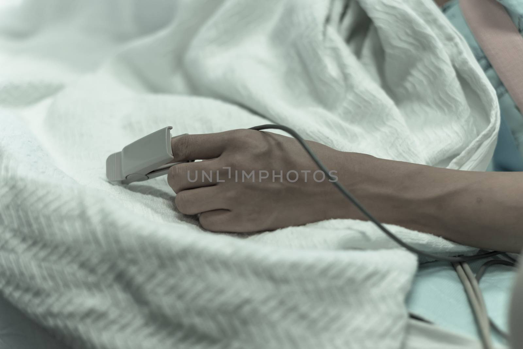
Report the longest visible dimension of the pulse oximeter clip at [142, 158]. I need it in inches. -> 2.4
